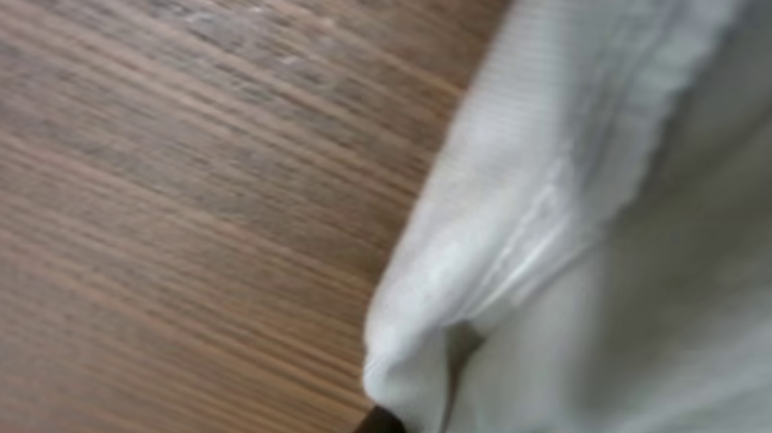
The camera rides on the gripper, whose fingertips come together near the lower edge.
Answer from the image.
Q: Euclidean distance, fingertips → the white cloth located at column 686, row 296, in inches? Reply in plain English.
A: The white cloth lies roughly 1.9 inches from the fingertips.
